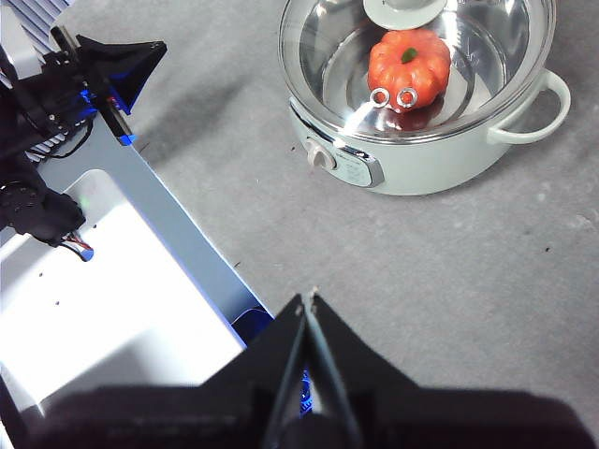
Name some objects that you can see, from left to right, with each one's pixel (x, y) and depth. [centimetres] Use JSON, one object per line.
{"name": "white tray", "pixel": [129, 314], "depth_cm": 49.5}
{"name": "glass lid", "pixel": [358, 78], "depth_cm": 48.5}
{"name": "orange toy pumpkin", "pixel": [418, 60], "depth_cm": 39.5}

